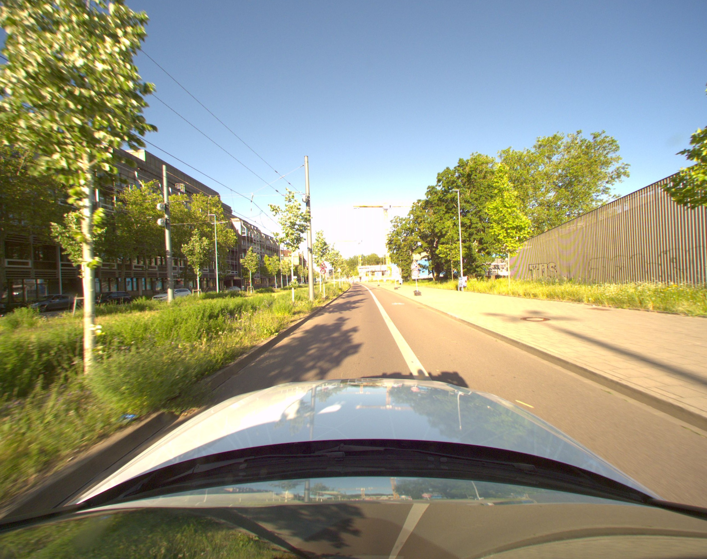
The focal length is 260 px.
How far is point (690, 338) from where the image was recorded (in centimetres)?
501

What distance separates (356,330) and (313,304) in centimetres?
715

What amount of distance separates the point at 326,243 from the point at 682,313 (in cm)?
2046

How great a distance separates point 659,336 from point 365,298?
17.0 m

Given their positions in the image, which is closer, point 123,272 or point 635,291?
point 635,291

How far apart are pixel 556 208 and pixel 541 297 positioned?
36.8 metres

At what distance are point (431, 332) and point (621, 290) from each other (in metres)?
9.15

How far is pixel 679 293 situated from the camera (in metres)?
8.50

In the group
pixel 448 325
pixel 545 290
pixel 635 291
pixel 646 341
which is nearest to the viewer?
pixel 646 341

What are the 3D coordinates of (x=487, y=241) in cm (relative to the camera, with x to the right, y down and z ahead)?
(1505, -421, 3095)

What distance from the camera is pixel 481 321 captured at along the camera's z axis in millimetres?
8397

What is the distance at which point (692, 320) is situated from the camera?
6478 millimetres

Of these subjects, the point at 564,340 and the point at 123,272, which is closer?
the point at 564,340

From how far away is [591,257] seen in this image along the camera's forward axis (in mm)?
19506

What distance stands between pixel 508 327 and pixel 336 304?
10635 millimetres

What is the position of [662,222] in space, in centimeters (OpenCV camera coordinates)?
(1668, -301, 1449)

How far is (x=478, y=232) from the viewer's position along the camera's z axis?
105 feet

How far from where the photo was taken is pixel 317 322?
9.68 m

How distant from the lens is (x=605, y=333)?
5.88 m

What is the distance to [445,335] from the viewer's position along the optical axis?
7.10 meters

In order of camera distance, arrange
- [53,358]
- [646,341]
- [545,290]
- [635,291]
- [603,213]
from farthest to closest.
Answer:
[603,213], [545,290], [635,291], [646,341], [53,358]

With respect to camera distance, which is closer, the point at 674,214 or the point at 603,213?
the point at 674,214

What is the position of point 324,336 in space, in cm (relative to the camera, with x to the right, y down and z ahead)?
(-94, 160, 732)
